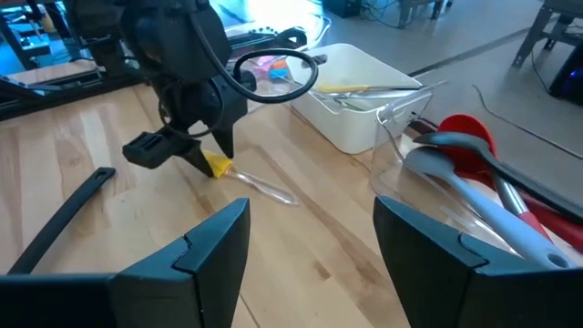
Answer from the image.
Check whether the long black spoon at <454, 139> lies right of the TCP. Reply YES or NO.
YES.

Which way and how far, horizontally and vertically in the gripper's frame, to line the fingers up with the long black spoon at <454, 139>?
The gripper should go 7.2 inches right and 1.7 inches down.

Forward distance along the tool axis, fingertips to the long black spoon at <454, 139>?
Still 9.4 inches.

